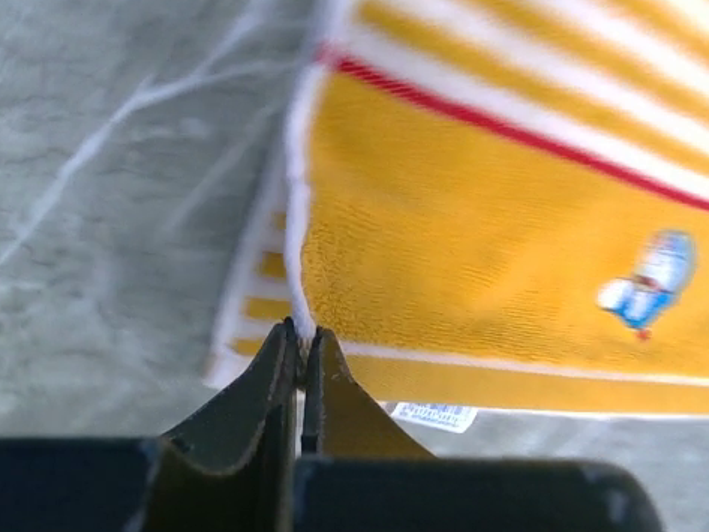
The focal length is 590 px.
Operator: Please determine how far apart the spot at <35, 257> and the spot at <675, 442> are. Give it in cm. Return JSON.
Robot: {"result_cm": 37.9}
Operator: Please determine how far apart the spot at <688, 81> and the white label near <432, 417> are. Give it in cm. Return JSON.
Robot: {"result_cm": 16.2}
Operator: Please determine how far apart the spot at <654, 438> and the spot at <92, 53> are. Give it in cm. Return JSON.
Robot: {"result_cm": 36.4}
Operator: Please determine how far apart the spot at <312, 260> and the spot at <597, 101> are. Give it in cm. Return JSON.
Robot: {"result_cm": 10.5}
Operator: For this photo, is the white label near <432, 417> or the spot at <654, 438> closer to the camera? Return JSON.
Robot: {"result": "white label near <432, 417>"}
